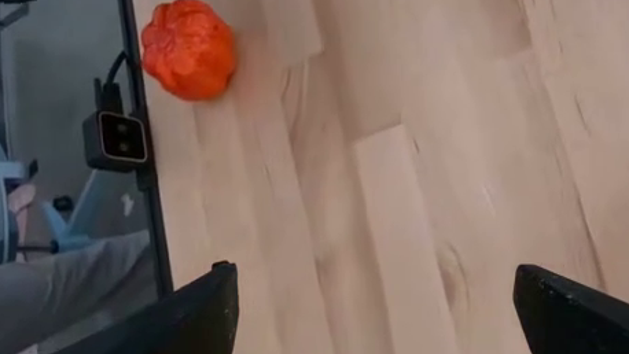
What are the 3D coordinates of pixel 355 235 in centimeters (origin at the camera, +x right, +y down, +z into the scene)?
(3.0, 4.3, 32.2)

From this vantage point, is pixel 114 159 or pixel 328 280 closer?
pixel 328 280

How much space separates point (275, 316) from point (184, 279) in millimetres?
101

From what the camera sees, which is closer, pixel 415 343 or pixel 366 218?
pixel 415 343

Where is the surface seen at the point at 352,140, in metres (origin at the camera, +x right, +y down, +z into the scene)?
(0.029, -0.027, 0.332)

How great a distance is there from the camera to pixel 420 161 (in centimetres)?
30.4

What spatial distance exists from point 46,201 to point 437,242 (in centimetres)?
202.5

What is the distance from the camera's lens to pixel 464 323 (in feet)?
0.903

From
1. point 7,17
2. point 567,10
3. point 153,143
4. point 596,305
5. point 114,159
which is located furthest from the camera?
point 7,17

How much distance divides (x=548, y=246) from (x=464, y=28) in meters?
0.153

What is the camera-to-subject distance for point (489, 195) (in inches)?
10.95

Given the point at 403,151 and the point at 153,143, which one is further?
the point at 153,143

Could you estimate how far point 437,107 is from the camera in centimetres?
30.2

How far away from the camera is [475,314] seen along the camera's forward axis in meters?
0.273

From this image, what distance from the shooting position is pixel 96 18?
1923 mm

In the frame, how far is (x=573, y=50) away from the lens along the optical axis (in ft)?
0.868

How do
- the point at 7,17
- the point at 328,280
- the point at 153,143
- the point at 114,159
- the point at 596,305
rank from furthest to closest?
the point at 7,17 > the point at 153,143 > the point at 114,159 > the point at 328,280 > the point at 596,305

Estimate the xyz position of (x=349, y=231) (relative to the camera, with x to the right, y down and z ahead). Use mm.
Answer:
(26, 40, 324)

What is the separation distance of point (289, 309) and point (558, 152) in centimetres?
21.9

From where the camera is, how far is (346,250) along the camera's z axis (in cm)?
32.3

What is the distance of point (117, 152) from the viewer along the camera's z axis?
405 millimetres

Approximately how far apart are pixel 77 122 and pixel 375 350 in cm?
193.2

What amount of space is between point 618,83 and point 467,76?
0.288 feet
